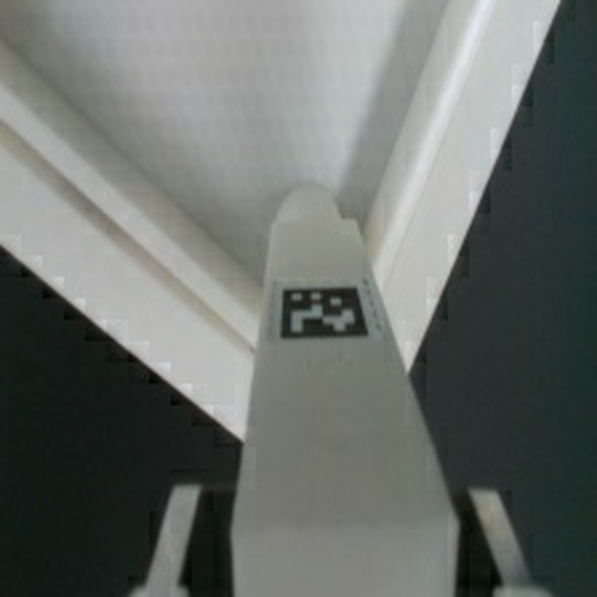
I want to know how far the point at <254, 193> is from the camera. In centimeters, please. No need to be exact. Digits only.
18

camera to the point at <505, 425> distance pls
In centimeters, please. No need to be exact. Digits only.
22

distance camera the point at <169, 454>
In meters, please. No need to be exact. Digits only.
0.21

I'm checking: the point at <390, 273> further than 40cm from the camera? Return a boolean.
False

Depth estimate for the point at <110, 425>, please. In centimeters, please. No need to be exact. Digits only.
20

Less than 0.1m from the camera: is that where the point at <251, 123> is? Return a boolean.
False

